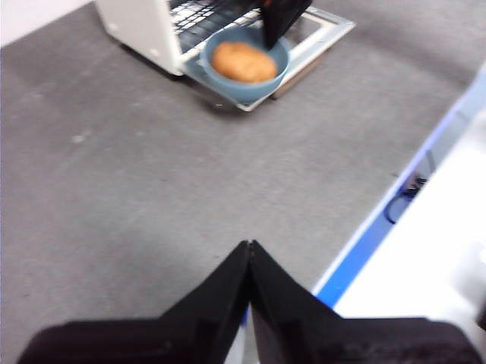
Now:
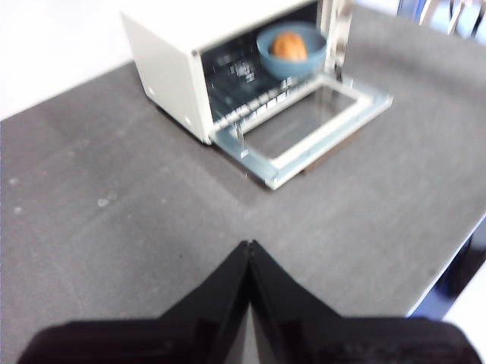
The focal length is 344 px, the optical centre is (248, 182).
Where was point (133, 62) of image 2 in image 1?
[91, 3]
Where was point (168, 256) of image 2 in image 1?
[151, 182]
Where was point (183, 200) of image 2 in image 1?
[159, 131]
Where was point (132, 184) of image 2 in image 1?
[106, 120]
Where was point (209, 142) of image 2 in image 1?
[178, 73]
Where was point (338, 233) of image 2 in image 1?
[310, 149]
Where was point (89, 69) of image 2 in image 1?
[45, 12]
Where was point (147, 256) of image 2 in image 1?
[130, 183]
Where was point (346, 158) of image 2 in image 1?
[314, 83]
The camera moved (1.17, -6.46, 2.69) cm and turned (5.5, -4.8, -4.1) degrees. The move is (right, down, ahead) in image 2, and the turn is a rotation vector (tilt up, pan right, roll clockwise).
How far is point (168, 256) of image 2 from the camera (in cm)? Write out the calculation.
Match in image 1: (151, 182)
Lens distortion: small
With the camera's turn undone = (151, 182) rotated by (-5.5, 4.8, 4.1) degrees = (180, 209)
Disparity in y = 209 - 256 = -47 px
Pixels from centre = 209 - 182 = 27 px
Depth = (focal length · move down - pixels from centre · move ahead) / disparity = (344 · (-6.46) - 27 · 2.69) / (-47) = (-2222.24 - 72.63) / (-47) = -2294.87 / (-47) = 48.8 cm
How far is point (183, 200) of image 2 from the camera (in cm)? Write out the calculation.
Match in image 1: (159, 131)
Lens distortion: small
With the camera's turn undone = (159, 131) rotated by (-5.5, 4.8, 4.1) degrees = (192, 160)
Disparity in y = 160 - 200 = -40 px
Pixels from centre = 160 - 182 = -22 px
Depth = (focal length · move down - pixels from centre · move ahead) / disparity = (344 · (-6.46) - (-22) · 2.69) / (-40) = (-2222.24 - (-59.18)) / (-40) = -2163.06 / (-40) = 54.1 cm
